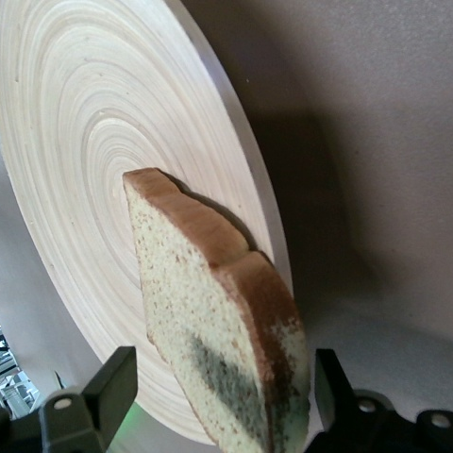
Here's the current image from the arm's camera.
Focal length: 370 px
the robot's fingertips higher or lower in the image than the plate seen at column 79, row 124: lower
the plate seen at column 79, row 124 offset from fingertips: 10.2 cm to the left, 11.9 cm up, 9.0 cm forward
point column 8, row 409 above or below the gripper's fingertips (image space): below
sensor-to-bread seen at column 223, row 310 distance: 12.2 cm
